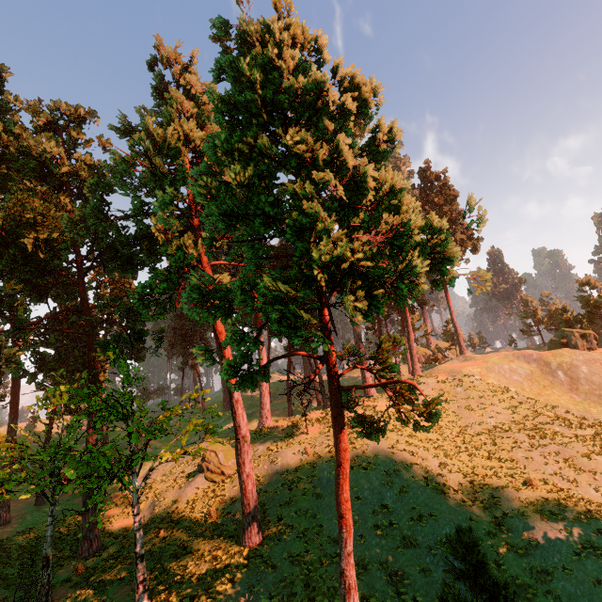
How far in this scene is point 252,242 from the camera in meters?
9.39

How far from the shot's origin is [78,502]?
101 feet

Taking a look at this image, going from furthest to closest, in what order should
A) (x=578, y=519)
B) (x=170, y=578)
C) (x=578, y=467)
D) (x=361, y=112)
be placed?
1. (x=578, y=467)
2. (x=578, y=519)
3. (x=170, y=578)
4. (x=361, y=112)

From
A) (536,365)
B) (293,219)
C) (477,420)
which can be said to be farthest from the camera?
(536,365)

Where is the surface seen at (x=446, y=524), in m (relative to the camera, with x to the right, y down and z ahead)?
(8.22, 12.63, 17.02)

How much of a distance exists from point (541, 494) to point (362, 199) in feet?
74.1

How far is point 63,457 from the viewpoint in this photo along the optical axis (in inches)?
579

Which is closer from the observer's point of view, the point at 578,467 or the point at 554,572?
the point at 554,572

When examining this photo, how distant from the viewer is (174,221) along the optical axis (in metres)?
7.80

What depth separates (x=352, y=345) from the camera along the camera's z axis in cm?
1191

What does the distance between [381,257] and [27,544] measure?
34.4m

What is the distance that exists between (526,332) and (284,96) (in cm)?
7204

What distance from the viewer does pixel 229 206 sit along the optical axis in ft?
26.8

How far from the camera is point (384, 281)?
22.0ft

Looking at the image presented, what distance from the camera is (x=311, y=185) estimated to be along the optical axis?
23.9 ft

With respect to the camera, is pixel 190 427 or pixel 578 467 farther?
pixel 578 467

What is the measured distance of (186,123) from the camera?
52.7 ft

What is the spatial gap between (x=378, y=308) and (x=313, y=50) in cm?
834

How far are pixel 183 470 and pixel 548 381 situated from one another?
40020mm

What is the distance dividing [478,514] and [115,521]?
28.1m

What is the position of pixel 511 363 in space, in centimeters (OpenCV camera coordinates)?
(2547, 758, 3647)

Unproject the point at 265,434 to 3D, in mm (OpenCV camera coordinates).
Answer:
(-3549, 13390, 30281)

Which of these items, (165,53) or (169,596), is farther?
(165,53)
